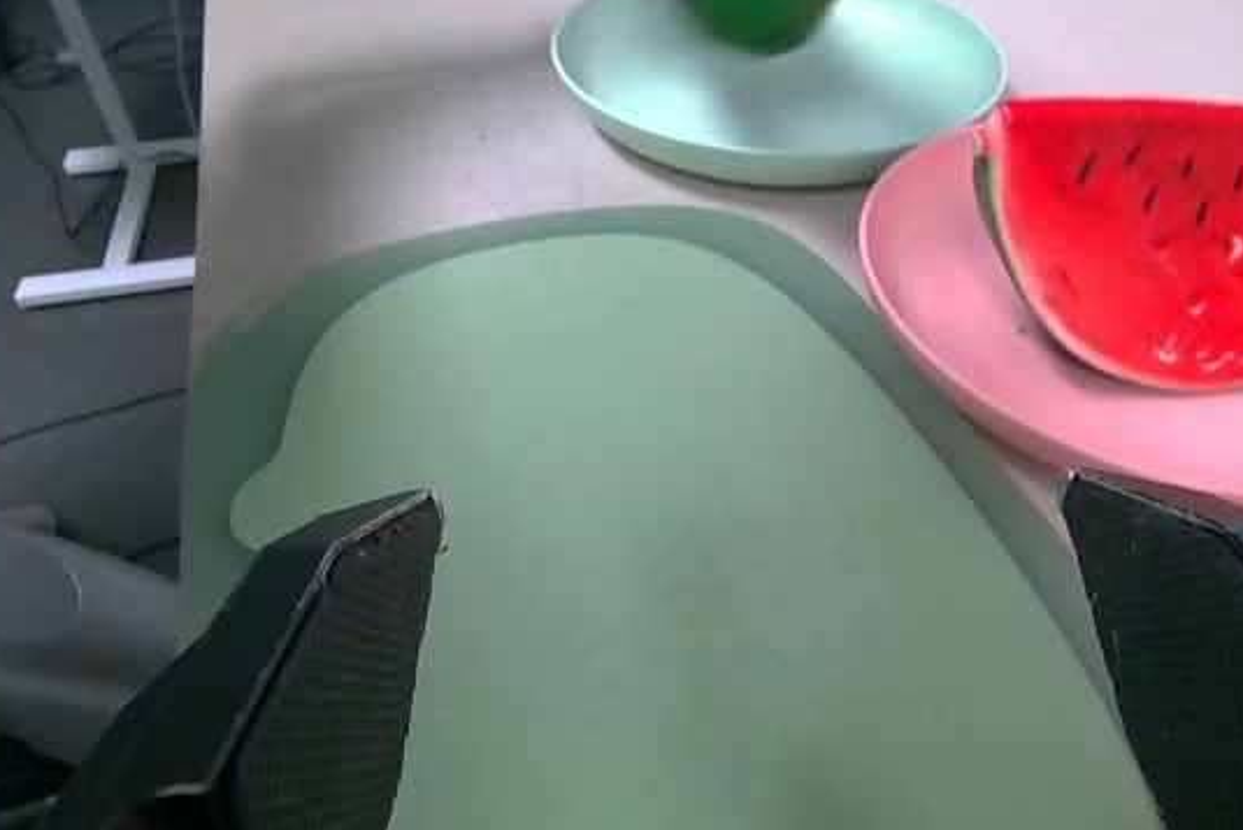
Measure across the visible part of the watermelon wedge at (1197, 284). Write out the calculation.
True size ≈ 7.9 cm
Edges: (1197, 103), (1197, 389)
Size in pixels = 389 − 103 = 286 px
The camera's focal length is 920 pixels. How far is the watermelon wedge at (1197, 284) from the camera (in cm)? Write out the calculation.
Depth = focal length × true size ÷ size in pixels = 920 × 7.9 ÷ 286 = 25.4 cm
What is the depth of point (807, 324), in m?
0.289
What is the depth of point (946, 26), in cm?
39.9
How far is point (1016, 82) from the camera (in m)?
0.409
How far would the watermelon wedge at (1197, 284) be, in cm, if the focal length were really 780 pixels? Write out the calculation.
Depth = focal length × true size ÷ size in pixels = 780 × 7.9 ÷ 286 = 21.5 cm
